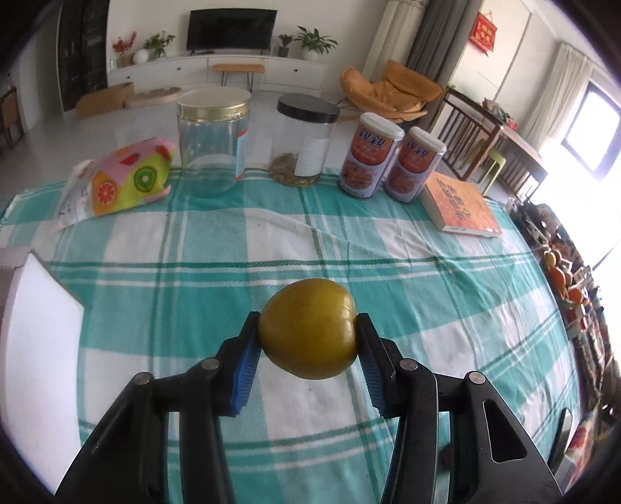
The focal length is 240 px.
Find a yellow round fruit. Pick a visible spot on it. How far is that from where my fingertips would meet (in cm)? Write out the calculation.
Where the fingertips would meet: at (307, 319), depth ≈ 13.1 cm
Yellow round fruit: at (307, 335), depth ≈ 9.4 cm
Ahead = object depth - fingertip depth = 9.4 - 13.1 = -3.7 cm
Right of the fingertips ≈ 0.0 cm
Down from the fingertips ≈ -0.3 cm
Total distance = √(ahead² + right² + down²) = √((-3.7)² + 0.0² + (-0.3)²) = 3.7 cm
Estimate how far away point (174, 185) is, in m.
0.286
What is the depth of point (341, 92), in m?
2.182
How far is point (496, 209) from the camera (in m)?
0.498
